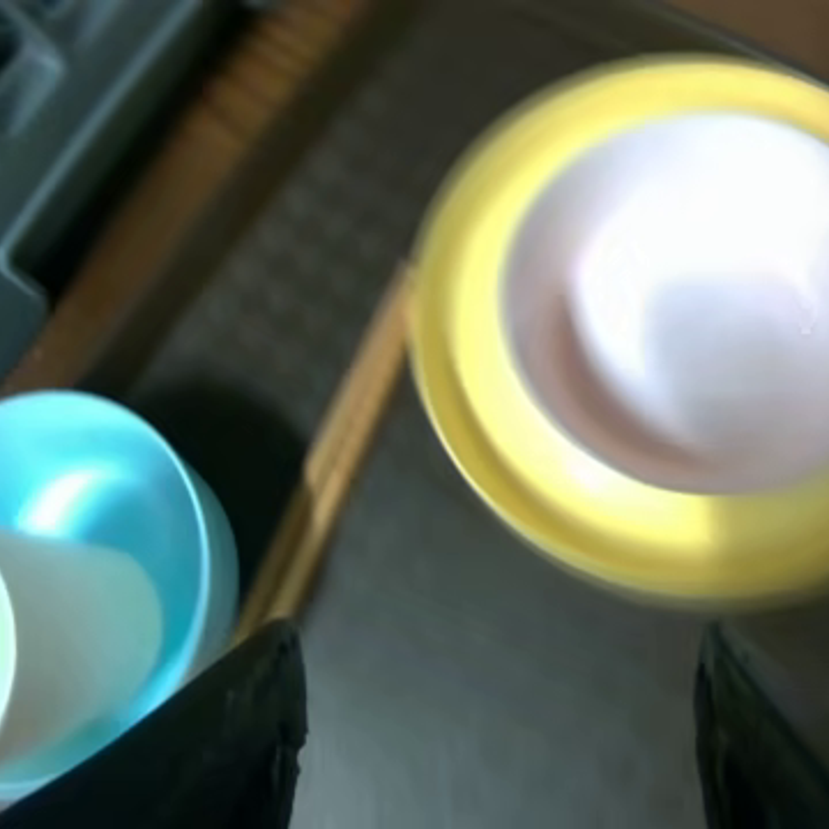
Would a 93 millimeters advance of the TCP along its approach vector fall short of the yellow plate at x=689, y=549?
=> Yes
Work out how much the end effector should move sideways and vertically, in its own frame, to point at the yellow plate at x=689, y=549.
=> Right by 61 millimeters / down by 65 millimeters
